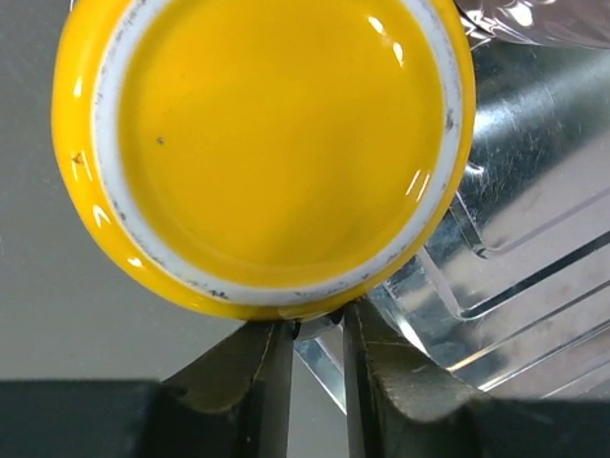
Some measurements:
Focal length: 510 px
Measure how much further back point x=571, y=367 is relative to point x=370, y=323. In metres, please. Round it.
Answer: About 0.13 m
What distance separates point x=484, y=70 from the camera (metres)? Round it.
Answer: About 0.18 m
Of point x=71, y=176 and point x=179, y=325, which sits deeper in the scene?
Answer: Point x=179, y=325
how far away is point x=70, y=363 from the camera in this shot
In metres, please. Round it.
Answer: About 0.22 m
